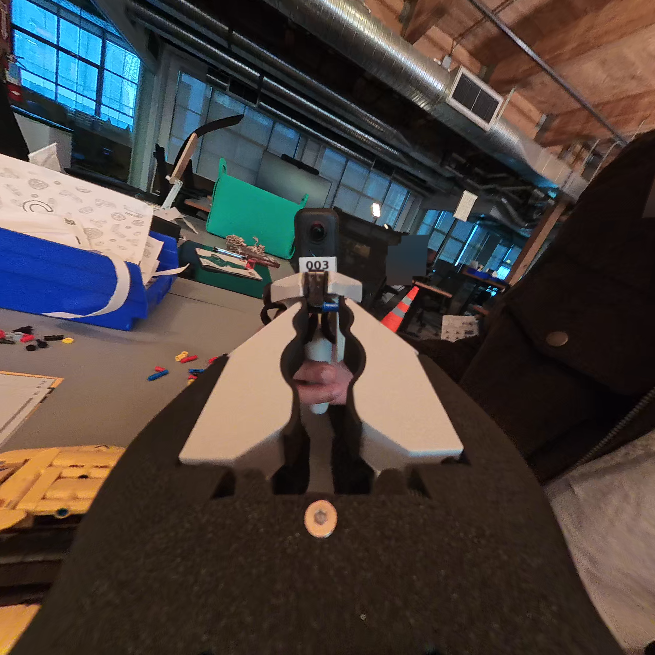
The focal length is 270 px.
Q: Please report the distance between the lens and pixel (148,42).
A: approximately 479.8cm
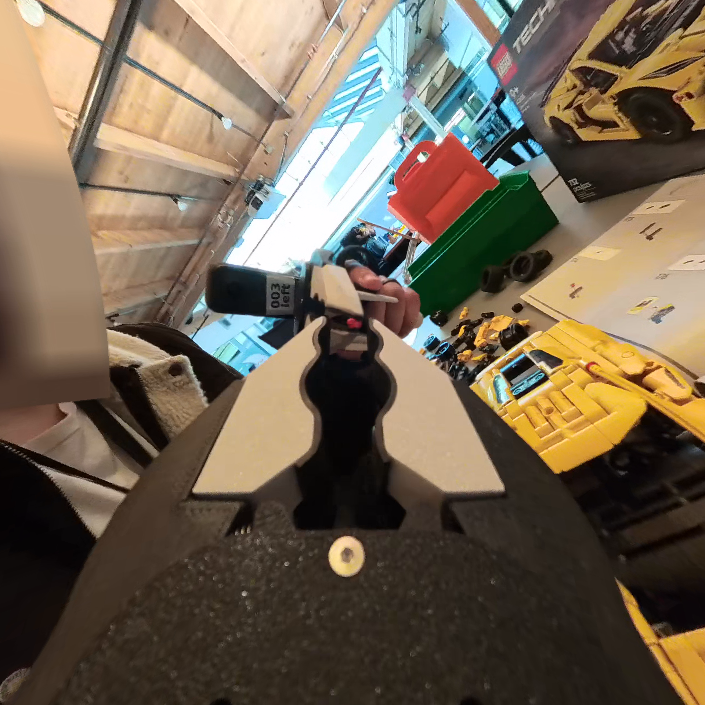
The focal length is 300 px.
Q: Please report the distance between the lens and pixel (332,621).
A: approximately 4.3cm
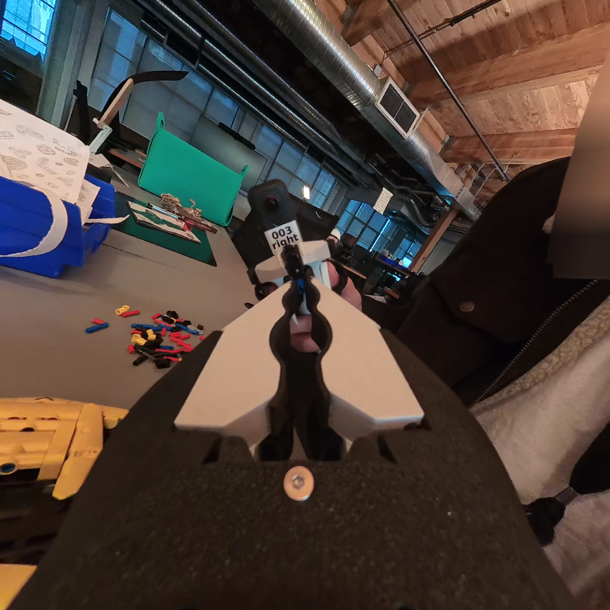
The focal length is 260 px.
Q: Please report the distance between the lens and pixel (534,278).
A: approximately 25.4cm
